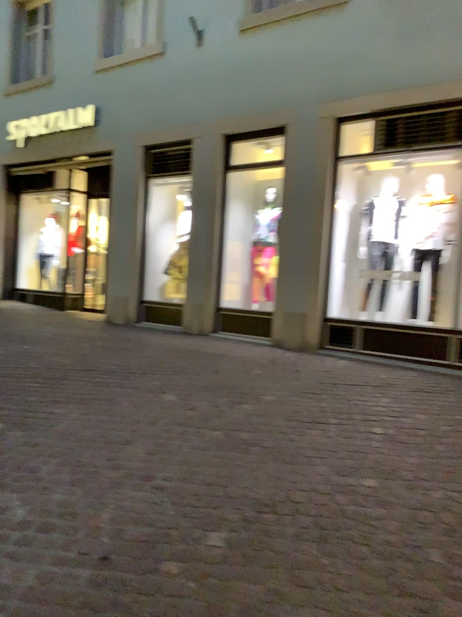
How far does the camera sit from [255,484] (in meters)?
2.69

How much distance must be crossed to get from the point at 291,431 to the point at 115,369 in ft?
6.56

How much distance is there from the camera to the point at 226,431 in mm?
3375

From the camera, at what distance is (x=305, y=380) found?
4.55 m

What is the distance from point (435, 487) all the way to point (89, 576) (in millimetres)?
1804

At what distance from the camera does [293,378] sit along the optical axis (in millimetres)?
4633

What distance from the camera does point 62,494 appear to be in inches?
99.6

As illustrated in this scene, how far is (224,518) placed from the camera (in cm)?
236

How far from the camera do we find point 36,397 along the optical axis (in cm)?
385

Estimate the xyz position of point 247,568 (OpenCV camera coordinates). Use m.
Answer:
(0.07, 1.05, 2.01)

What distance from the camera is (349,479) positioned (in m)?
2.77

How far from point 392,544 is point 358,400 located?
1887 mm

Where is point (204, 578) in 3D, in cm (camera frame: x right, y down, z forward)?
(-10, 106, 195)

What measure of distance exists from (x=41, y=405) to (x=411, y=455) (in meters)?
2.56

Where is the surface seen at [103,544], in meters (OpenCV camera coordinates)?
(-0.53, 1.02, 2.13)

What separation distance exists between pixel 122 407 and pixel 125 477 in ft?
3.51

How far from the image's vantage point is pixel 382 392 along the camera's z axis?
14.0ft
